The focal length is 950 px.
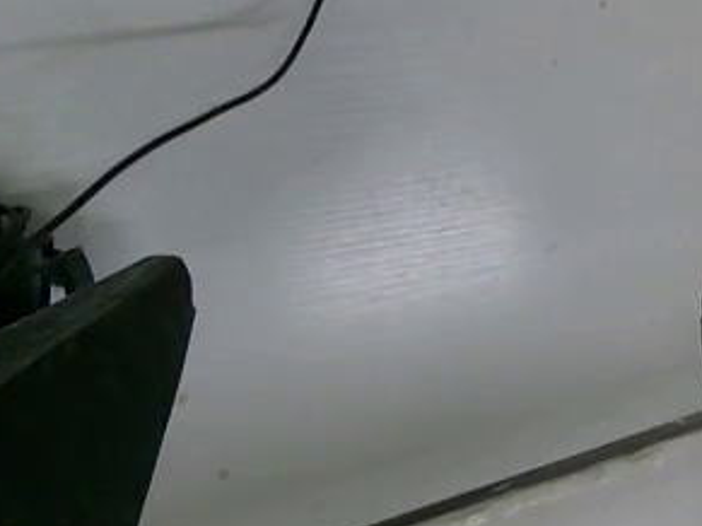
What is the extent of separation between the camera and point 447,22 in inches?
13.83

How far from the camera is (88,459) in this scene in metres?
0.123

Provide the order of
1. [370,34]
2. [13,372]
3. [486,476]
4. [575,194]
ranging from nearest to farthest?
[13,372] < [370,34] < [575,194] < [486,476]

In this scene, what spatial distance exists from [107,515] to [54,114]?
212 mm

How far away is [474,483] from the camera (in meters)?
0.433

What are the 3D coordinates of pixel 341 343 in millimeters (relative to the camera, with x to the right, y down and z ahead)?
(-3, 31, 383)

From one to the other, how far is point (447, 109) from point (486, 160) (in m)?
0.029

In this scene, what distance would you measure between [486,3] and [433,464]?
0.651ft

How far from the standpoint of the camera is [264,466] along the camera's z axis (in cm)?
39.0

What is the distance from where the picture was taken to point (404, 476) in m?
0.417

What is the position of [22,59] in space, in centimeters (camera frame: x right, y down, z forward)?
(-10.1, -6.4, 30.6)

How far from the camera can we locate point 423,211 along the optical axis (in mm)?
376

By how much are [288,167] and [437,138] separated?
0.060 meters

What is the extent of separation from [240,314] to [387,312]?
0.060 metres

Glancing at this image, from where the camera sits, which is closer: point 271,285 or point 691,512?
point 271,285

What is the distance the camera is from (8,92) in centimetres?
30.8

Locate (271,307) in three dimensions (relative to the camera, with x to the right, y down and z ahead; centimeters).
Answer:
(-2.9, 1.6, 36.6)

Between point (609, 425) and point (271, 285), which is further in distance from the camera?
point (609, 425)

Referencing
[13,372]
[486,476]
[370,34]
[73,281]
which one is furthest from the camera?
[486,476]

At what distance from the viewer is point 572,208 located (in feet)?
1.318

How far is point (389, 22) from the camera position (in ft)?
1.126

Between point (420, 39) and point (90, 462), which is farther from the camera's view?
point (420, 39)

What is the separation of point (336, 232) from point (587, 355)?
0.143 meters
